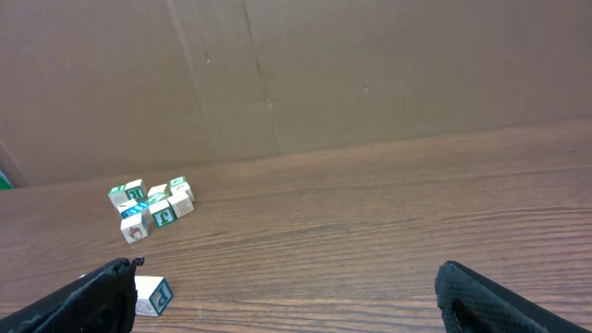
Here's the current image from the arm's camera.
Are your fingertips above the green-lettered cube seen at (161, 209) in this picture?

No.

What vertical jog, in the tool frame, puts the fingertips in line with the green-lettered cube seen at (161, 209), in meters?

You'd move 0.193 meters down.

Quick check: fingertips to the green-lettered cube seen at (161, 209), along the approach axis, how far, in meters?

0.334 meters ahead.

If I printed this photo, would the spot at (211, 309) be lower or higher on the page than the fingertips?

In the photo, the spot at (211, 309) appears lower than the fingertips.

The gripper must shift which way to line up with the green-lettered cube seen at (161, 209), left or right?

Going by the photo, left.

